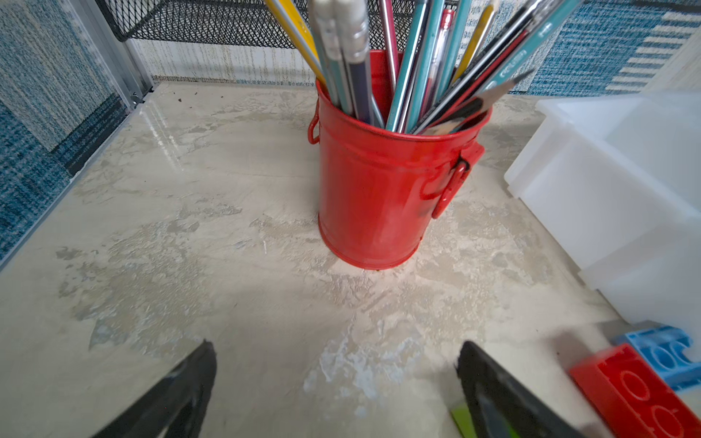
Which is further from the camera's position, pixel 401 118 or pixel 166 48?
pixel 166 48

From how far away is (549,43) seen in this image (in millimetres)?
375

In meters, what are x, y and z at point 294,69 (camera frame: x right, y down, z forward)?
(-0.066, -0.207, 0.380)

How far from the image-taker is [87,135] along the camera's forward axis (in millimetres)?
316

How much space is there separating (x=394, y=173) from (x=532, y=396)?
0.088 metres

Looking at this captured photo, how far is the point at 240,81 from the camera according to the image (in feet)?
1.251

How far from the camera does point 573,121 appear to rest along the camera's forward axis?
0.189 m

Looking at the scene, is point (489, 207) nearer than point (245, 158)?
Yes

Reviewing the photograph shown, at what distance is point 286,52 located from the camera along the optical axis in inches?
14.33

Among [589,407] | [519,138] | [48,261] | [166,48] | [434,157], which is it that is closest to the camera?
[434,157]

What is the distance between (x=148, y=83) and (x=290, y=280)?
378 millimetres

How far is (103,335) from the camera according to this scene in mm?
156

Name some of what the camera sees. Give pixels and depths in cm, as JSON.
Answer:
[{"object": "red pencil cup", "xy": [379, 181], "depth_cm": 12.8}]

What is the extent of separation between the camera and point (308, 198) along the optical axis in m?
0.234

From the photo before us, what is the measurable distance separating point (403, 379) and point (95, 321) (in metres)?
0.202

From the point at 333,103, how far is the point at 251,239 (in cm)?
13.4

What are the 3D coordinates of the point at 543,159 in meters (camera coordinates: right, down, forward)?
(0.179, -0.042, 0.211)

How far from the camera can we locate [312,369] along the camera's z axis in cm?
15.1
